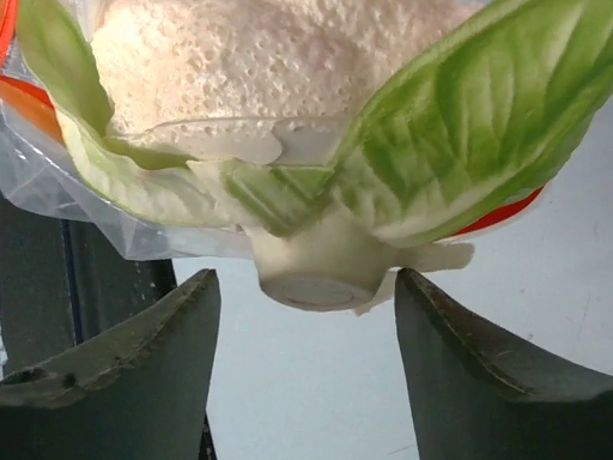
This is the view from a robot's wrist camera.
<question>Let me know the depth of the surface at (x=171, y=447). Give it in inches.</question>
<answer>3.9 inches</answer>
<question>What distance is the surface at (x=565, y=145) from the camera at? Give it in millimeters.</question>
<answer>95 millimeters</answer>
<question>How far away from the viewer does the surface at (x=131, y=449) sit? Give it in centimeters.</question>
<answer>7.7 centimeters</answer>
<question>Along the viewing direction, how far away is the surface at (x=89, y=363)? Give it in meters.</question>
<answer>0.080 meters</answer>
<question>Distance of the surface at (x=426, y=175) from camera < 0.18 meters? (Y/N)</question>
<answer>Y</answer>
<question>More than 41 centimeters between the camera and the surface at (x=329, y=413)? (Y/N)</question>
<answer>N</answer>
